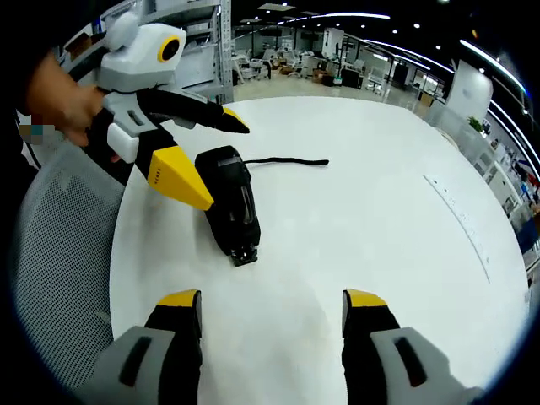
- How far back from the lens is the tape measure near x=229, y=198?
A) 7.7cm B) 13.6cm
- B
- What's the z-distance of the surface at x=255, y=333 from the camera?
A) 20.8cm B) 13.0cm C) 8.1cm
- B
- is the surface at x=276, y=333 closer than 6cm to the camera
A) Yes B) No
- B
